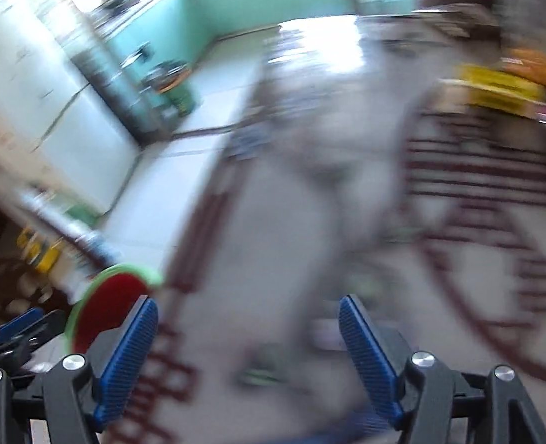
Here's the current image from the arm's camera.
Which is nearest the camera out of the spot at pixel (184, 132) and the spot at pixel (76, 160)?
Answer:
The spot at pixel (76, 160).
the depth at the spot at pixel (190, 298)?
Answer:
Approximately 30 cm.
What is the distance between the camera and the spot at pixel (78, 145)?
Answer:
Approximately 140 cm.
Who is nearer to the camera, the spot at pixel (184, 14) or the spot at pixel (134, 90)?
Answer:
The spot at pixel (134, 90).
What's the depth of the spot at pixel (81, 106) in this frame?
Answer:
Approximately 138 cm.
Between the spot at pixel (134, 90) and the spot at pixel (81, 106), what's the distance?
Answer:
Approximately 32 cm.
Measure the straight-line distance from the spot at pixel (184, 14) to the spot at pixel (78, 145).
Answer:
Approximately 154 cm.
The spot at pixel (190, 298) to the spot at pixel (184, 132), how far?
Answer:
Approximately 172 cm.
